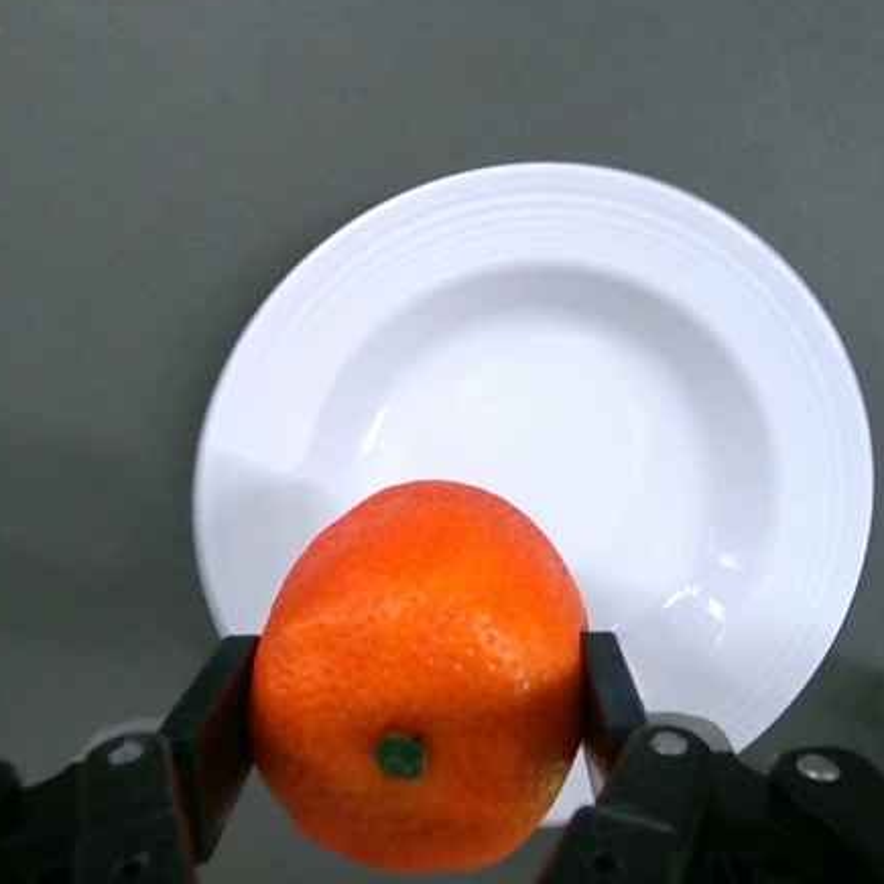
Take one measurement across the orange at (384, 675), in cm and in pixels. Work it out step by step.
Actual span ≈ 5.7 cm
Edges: (255, 670), (582, 684)
Apparent span = √((582 − 255)² + (684 − 670)²) = 327 px
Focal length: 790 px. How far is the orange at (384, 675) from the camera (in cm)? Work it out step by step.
Distance from the camera = focal length × actual span / apparent span = 790 × 5.7 / 327 = 13.8 cm
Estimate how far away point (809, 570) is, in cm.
26.3
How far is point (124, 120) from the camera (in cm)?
26.0
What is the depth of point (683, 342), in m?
0.262
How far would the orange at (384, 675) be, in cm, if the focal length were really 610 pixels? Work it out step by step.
Distance from the camera = focal length × actual span / apparent span = 610 × 5.7 / 327 = 10.6 cm
